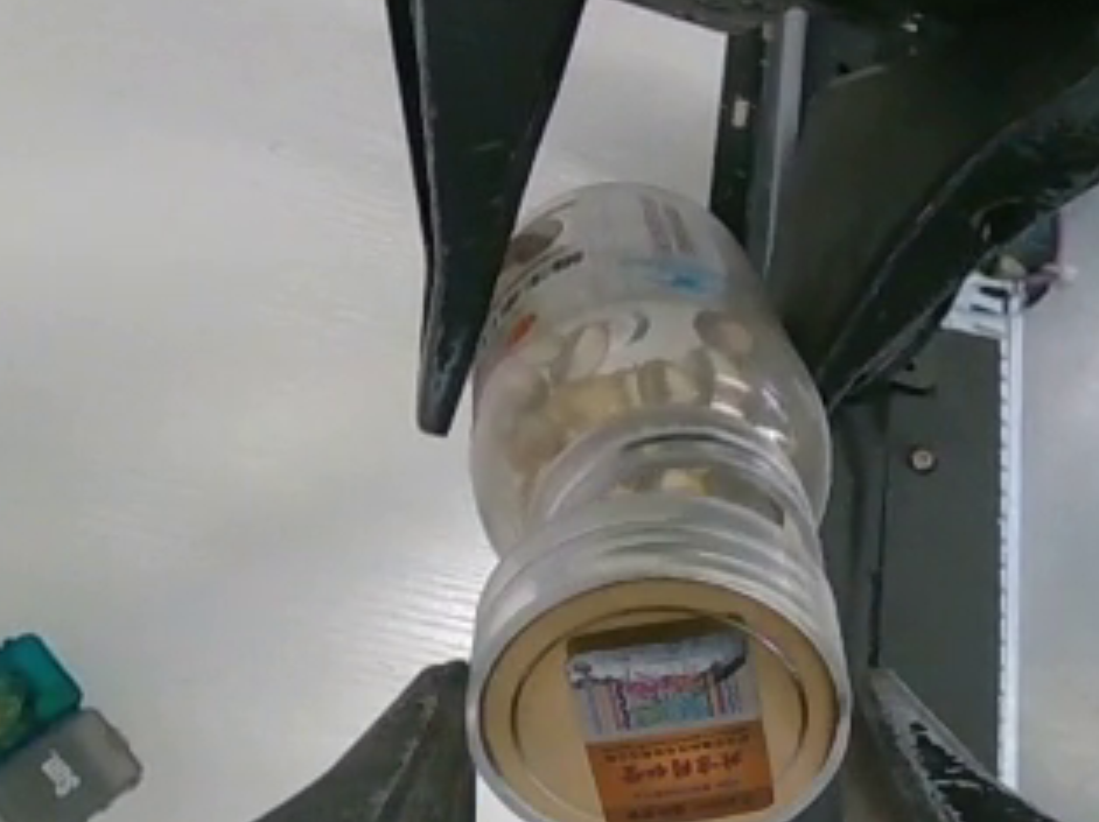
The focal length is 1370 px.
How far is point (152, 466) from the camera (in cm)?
46.3
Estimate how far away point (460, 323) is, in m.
0.215
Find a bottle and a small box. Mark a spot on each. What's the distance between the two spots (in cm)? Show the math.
Bottle: at (659, 683), depth ≈ 14.1 cm
Small box: at (68, 771), depth ≈ 40.7 cm
Gap in the image plane ≈ 19.0 cm
Depth gap = 40.7 - 14.1 = 26.6 cm
Distance = √(gap in the image plane² + depth gap²) = √(19.0² + 26.6²) = 32.7 cm
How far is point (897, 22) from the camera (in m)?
0.204
